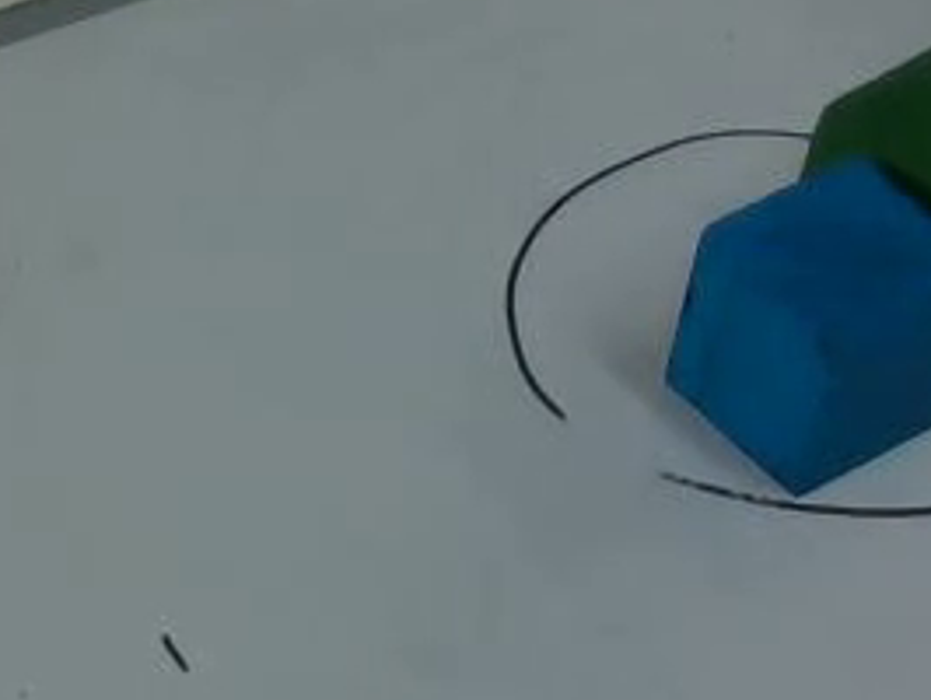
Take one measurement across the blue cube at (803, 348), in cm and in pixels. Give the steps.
Real size ≈ 6.6 cm
Edge pixels: (729, 435), (923, 210)
Size in the image = √((923 - 729)² + (435 - 210)²) = 297 px
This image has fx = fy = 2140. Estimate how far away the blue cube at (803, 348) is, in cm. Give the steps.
Depth = focal length · real size / size in the image = 2140 · 6.6 / 297 = 47.6 cm
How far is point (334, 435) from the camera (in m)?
0.53
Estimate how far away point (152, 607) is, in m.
0.49
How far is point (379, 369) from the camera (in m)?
0.54
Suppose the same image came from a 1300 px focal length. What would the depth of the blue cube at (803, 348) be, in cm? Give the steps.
Depth = focal length · real size / size in the image = 1300 · 6.6 / 297 = 28.9 cm
